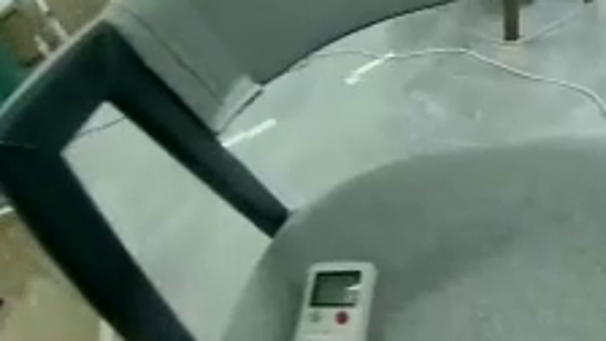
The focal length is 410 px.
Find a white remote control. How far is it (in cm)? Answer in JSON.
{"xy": [328, 334], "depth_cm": 22.6}
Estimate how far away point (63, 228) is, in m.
0.183
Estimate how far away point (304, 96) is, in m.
1.278
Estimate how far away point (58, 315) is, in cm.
33.8
